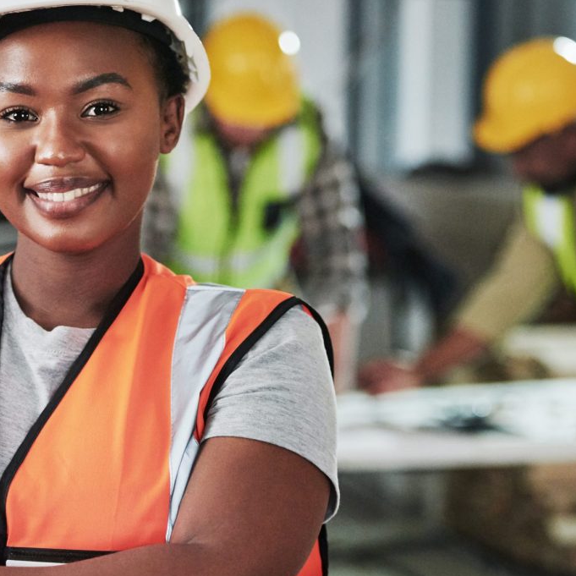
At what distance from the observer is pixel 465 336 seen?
143 inches

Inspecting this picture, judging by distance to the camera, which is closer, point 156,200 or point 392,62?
point 156,200

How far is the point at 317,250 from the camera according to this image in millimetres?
3478

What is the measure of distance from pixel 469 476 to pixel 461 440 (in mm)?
1986

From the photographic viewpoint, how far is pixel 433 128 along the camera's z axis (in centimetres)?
875

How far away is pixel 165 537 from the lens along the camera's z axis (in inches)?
44.2

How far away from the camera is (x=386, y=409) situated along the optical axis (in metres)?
3.35

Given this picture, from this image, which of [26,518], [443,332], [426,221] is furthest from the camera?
[426,221]

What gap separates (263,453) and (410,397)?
2.44 metres

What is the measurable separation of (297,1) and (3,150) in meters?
7.44

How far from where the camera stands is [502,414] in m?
3.33

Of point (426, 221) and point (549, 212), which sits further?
point (426, 221)

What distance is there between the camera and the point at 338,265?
3.44 m

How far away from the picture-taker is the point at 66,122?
3.72 feet

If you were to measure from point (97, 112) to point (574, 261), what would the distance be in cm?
264

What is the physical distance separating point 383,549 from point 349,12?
479 cm

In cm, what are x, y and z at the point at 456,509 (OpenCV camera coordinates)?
(75, 99, 501)

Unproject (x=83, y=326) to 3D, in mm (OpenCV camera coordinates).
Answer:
(-231, 44, 1254)

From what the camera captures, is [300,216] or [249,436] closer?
[249,436]

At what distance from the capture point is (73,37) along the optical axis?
114 cm

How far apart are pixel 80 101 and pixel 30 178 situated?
96 mm

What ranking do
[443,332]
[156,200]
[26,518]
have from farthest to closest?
1. [443,332]
2. [156,200]
3. [26,518]

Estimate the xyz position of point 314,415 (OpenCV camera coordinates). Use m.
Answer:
(0.03, 0.13, 1.17)
